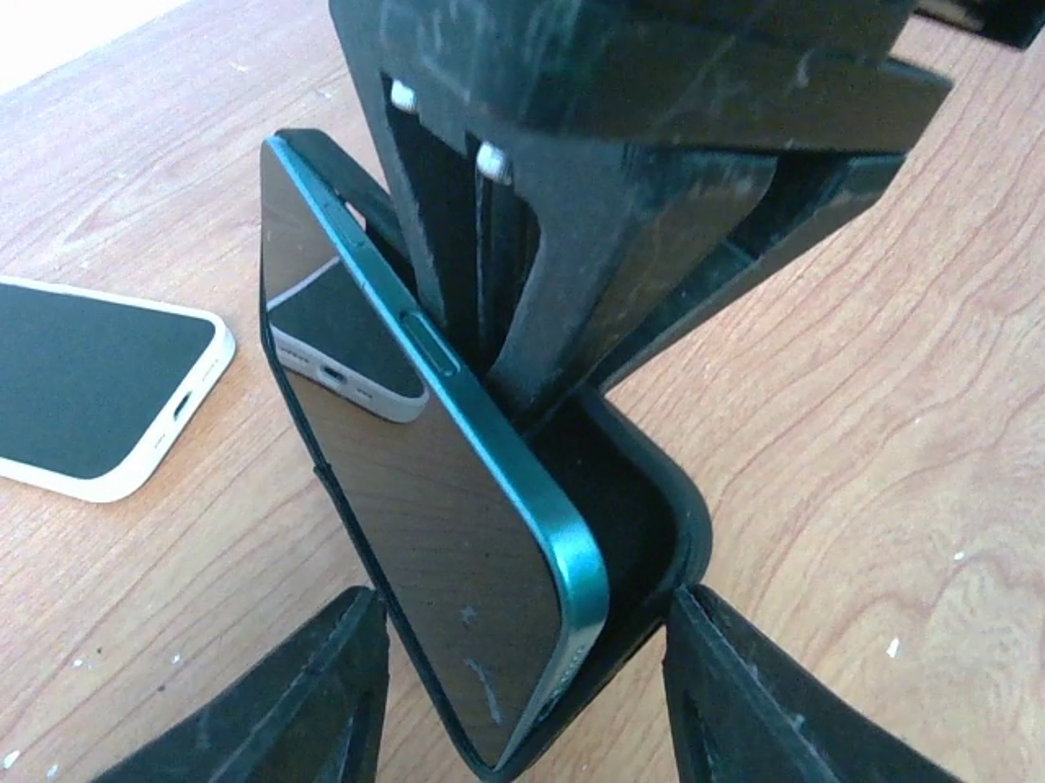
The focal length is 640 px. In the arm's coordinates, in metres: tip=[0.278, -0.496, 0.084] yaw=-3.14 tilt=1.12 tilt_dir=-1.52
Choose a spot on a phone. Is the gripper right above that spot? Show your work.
Phone: at (106, 374)
Spot straight below the gripper: (526, 626)
Offset right in the image ≈ -0.154 m
Offset up in the image ≈ 0.112 m
Image right, in the arm's axes = (cos(yaw), sin(yaw)) = (cos(-3.14), sin(-3.14)) = (-1.000, -0.002)
Image up, in the arm's axes = (-sin(yaw), cos(yaw)) = (0.002, -1.000)
Move = offset right × image right + offset up × image up = -0.154 × (-1.000, -0.002) + 0.112 × (0.002, -1.000) = (0.154, -0.112) m
Goal = tip + move = (0.278, -0.496) + (0.154, -0.112) = (0.432, -0.608) m
Length of the move = √(0.154² + (-0.112)²) = 0.190 m
Lined up (within 0.02 m)? 0.190 ≥ 0.02, so no
